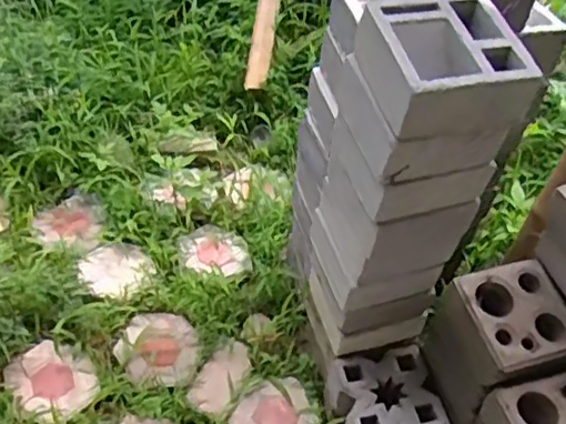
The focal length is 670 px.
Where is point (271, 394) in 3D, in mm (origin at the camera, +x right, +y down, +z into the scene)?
(-27, 427, 1556)

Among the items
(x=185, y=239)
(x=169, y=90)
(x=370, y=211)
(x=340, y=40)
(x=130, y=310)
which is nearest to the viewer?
(x=370, y=211)

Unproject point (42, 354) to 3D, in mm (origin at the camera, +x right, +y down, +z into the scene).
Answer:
(-549, 326, 1525)

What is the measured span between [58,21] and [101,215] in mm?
684

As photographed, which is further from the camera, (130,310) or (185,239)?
(185,239)

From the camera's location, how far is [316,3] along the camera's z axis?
2.201m

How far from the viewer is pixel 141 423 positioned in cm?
148.4

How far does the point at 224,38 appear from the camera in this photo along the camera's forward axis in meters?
2.103

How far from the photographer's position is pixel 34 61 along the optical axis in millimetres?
1906

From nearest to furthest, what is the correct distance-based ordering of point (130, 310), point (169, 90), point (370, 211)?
point (370, 211), point (130, 310), point (169, 90)

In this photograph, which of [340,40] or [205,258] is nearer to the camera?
[340,40]

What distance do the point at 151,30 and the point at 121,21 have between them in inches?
3.81

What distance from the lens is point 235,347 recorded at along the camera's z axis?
5.280 feet

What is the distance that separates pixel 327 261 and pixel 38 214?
2.787 ft

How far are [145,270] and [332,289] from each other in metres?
0.590

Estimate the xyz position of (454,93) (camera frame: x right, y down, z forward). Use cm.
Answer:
(23.1, -15.9, 89.6)

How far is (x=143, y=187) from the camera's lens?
1799 mm

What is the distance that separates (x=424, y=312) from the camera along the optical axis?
142.0 centimetres

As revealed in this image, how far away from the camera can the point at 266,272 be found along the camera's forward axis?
1.764 meters

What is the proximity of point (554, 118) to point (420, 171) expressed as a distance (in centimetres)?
100.7

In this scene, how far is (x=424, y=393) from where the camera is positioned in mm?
1392

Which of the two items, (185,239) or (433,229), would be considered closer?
(433,229)

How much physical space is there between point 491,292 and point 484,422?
0.244 meters
